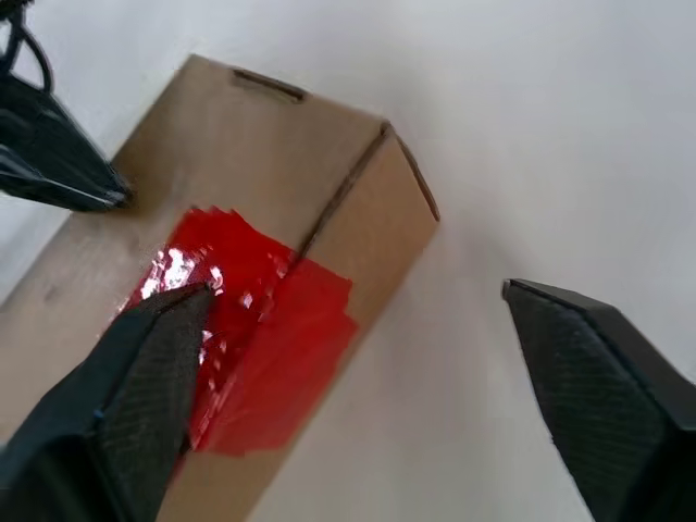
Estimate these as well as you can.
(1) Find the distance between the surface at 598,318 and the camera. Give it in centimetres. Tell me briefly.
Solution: Relative to the camera, the surface at 598,318 sits at a depth of 7.0 cm.
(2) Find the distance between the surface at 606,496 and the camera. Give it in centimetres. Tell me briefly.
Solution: Relative to the camera, the surface at 606,496 sits at a depth of 6.7 cm.
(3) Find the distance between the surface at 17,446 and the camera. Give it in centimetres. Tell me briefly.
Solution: Relative to the camera, the surface at 17,446 sits at a depth of 5.5 cm.
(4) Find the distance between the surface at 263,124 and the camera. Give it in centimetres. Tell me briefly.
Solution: Relative to the camera, the surface at 263,124 sits at a depth of 12.4 cm.
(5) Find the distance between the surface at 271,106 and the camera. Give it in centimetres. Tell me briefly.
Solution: Relative to the camera, the surface at 271,106 sits at a depth of 12.5 cm.
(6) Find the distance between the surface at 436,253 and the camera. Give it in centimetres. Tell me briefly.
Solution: Relative to the camera, the surface at 436,253 sits at a depth of 14.0 cm.
